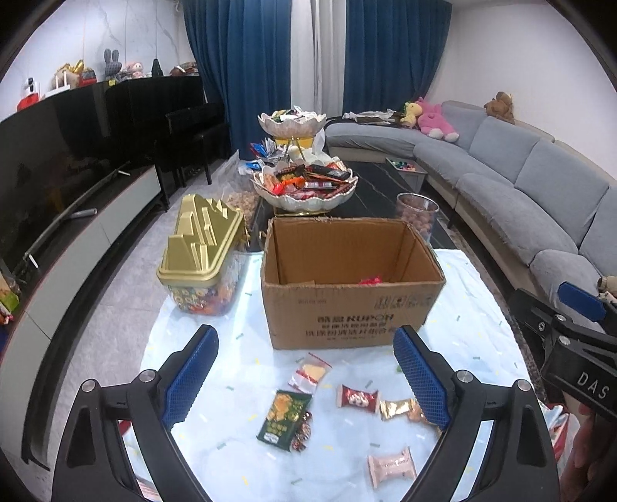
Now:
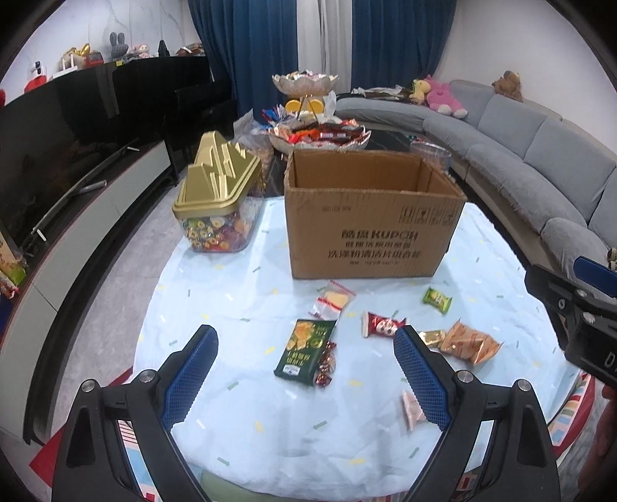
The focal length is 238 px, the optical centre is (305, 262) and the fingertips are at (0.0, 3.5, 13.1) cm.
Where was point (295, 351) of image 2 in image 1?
[275, 422]
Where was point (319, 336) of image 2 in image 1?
[296, 410]
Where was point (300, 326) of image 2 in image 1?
[279, 398]
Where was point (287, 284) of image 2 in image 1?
[268, 354]
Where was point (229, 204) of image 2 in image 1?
[210, 278]
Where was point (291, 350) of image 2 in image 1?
[271, 420]
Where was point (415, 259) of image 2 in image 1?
[391, 333]
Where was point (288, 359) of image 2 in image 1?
[268, 428]
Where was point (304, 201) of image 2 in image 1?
[279, 295]
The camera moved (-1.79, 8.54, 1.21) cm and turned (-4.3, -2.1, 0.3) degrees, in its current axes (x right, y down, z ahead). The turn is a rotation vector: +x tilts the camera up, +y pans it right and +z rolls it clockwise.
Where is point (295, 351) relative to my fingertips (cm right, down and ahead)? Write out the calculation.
Match in image 1: (275, 422)
Lens distortion: too large to triangulate
Depth: about 26.3 cm
Right of the camera: about -1.2 cm
Down from the camera: about 10.4 cm
From the fingertips = (right, down, depth) - fingertips = (-1.2, 10.4, 26.3) - (0.0, 3.5, 13.1) = (-1.2, 6.9, 13.2) cm
If I closed now, would that point be between the fingertips? no
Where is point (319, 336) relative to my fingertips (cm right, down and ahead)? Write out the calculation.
Match in image 1: (296, 410)
Lens distortion: too large to triangulate
Depth: about 27.0 cm
Right of the camera: about 1.7 cm
Down from the camera: about 8.7 cm
From the fingertips = (right, down, depth) - fingertips = (1.7, 8.7, 27.0) - (0.0, 3.5, 13.1) = (1.7, 5.2, 13.9) cm
If I closed now, would that point be between the fingertips? no
